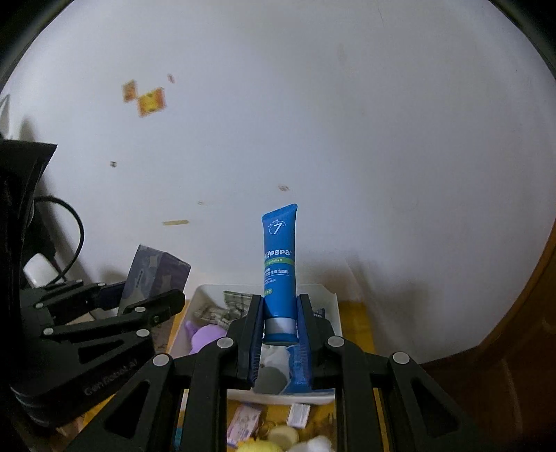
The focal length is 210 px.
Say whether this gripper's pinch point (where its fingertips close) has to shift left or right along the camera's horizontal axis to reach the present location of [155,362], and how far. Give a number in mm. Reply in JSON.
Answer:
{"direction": "left", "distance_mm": 46}

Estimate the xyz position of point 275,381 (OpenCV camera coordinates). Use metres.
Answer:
(-0.006, 0.270, 0.344)

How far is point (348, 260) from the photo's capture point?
420 mm

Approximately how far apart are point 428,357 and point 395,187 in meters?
1.019

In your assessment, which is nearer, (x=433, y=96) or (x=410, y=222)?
(x=433, y=96)

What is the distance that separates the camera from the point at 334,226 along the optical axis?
14.89 inches

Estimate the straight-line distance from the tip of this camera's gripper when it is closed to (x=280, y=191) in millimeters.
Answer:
243

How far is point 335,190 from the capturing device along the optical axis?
34.2 cm

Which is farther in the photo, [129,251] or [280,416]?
[129,251]

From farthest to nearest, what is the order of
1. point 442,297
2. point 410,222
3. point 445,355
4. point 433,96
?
point 445,355, point 442,297, point 410,222, point 433,96

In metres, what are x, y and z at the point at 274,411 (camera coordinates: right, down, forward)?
(-0.006, 0.313, 0.297)

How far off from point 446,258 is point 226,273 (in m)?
0.535

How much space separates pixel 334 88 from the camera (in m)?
0.250

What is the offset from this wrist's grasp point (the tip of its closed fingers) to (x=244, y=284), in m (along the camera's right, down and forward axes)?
(-0.073, 0.061, 0.325)

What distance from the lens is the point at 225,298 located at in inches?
18.26

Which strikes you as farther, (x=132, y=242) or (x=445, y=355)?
(x=445, y=355)

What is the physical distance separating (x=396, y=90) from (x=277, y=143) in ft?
0.715

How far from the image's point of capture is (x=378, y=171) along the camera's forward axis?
320 mm

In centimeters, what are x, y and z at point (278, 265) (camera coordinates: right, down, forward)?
(0.0, 1.5, 11.8)

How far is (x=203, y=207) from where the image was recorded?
0.359 meters

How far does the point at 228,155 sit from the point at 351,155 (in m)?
0.193

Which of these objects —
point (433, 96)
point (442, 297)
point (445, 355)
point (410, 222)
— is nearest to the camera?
point (433, 96)

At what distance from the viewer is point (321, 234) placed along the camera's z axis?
15.25 inches

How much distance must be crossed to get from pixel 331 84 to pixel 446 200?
1.063ft

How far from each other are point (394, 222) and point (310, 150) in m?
0.215

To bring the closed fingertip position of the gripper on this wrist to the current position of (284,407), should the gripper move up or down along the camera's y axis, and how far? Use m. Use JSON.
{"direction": "down", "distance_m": 0.269}

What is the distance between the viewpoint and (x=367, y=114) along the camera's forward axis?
270 mm
